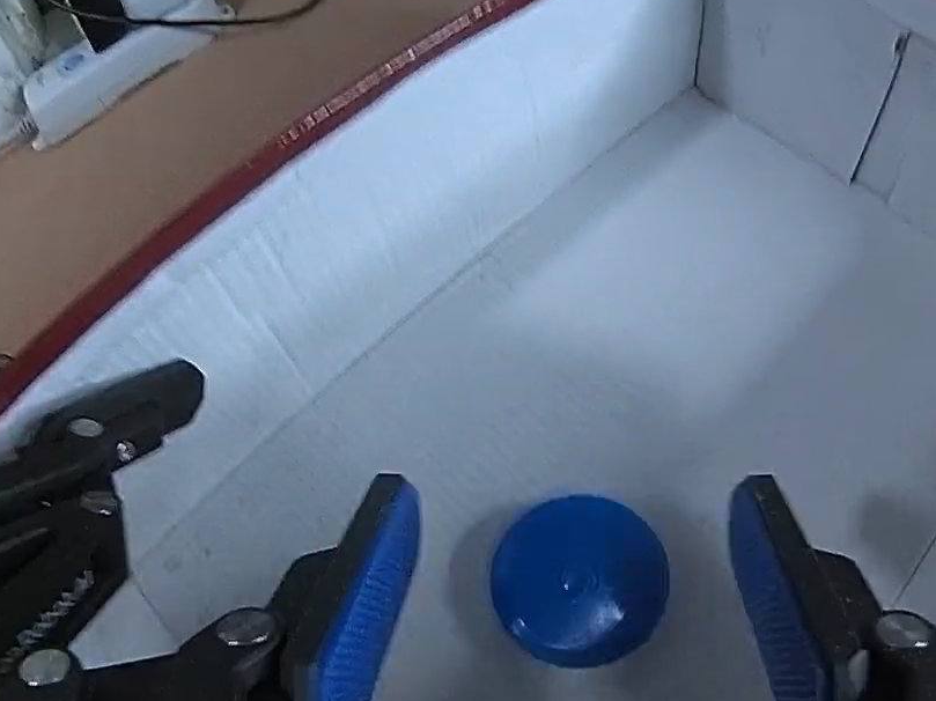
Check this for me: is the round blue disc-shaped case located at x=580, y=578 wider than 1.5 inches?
yes
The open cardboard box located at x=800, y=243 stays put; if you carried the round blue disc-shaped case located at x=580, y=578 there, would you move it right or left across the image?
right
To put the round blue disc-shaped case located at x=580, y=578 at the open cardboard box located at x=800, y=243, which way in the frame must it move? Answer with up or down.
up
